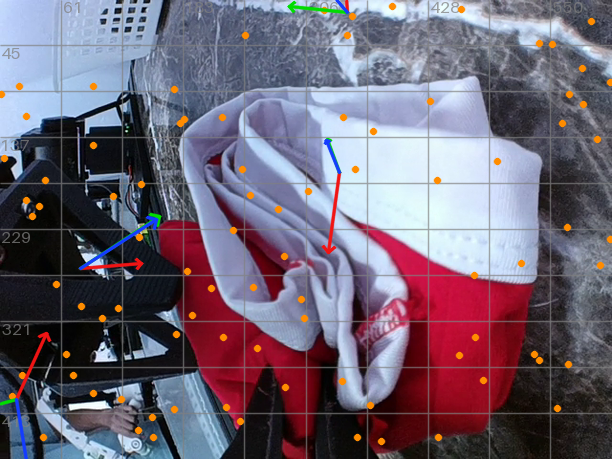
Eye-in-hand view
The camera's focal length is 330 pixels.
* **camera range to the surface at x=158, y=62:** 280 mm.
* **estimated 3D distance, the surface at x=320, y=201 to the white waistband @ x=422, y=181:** 28 mm.
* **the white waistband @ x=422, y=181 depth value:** 47 mm.
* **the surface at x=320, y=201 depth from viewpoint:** 72 mm.
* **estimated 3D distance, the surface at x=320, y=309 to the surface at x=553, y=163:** 55 mm.
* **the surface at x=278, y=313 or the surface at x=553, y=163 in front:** The surface at x=553, y=163.
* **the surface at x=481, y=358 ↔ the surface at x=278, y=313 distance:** 43 mm.
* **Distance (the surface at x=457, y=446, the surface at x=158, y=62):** 359 mm.
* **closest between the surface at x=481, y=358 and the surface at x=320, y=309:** The surface at x=481, y=358.
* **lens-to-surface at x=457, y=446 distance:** 63 mm.
